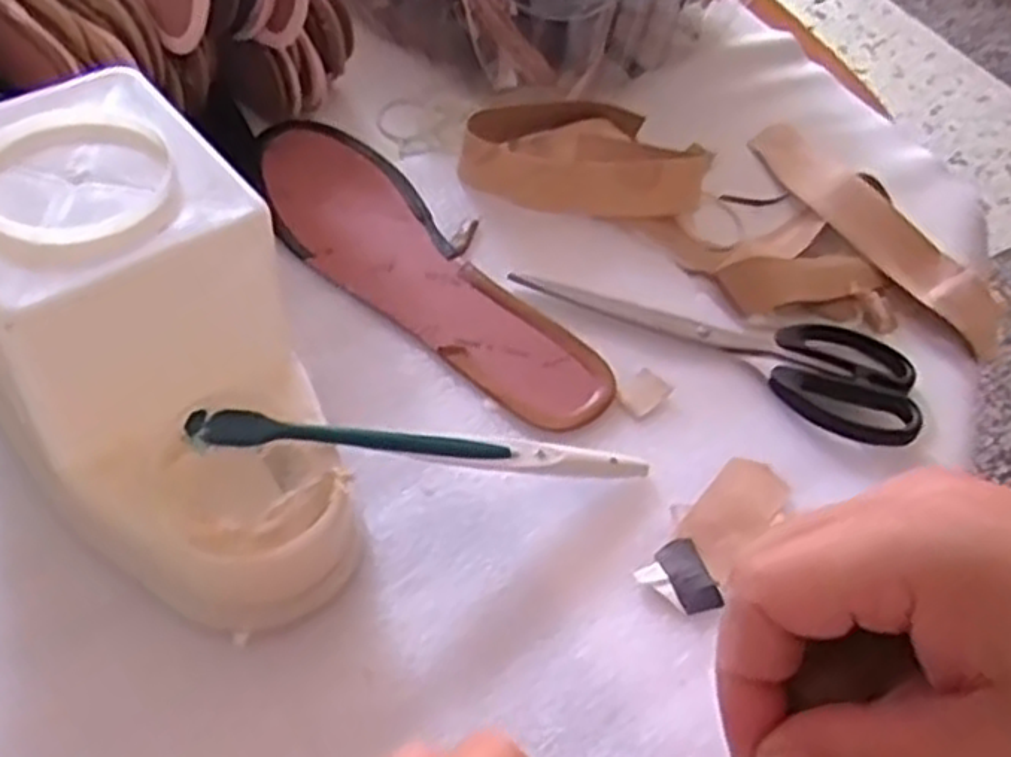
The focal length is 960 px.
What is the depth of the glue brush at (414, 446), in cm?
37.5
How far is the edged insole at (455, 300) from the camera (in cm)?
48.7
